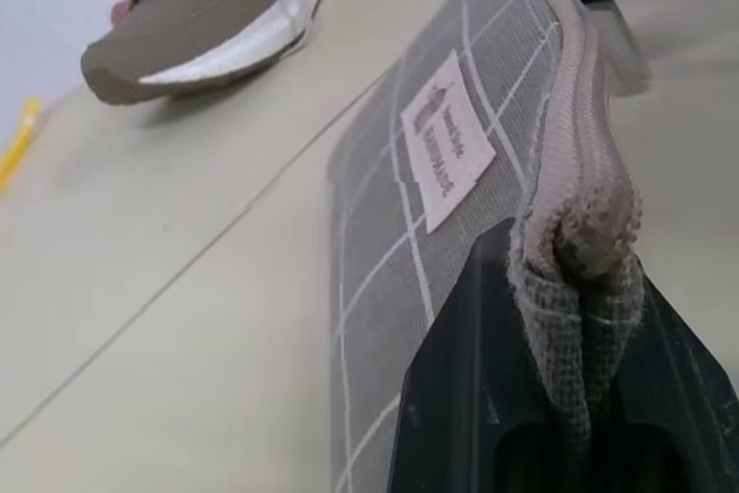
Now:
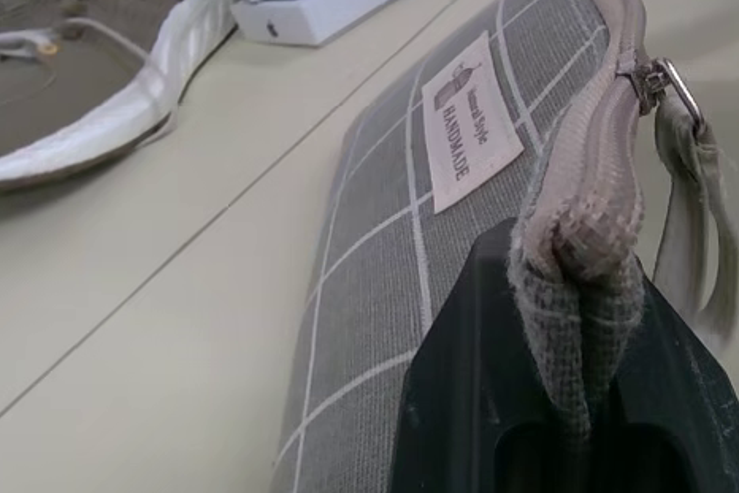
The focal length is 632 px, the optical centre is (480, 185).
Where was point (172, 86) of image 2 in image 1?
[305, 6]
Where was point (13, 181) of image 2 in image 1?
[193, 82]
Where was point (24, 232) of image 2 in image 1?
[202, 124]
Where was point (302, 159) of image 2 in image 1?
hidden
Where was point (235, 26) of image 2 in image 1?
out of view
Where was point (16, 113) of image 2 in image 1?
[192, 28]
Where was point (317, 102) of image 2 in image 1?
[427, 15]
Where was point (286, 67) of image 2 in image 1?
out of view
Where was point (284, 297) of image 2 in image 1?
hidden
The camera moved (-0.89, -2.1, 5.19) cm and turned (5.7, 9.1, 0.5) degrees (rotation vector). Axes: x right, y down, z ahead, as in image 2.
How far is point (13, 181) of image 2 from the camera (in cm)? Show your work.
Same point in image 1: (193, 82)
Lens distortion: too large to triangulate
Depth ≈ 28.2 cm
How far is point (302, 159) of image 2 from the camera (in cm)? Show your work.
Same point in image 1: hidden, so can't triangulate
Depth ≈ 27.0 cm
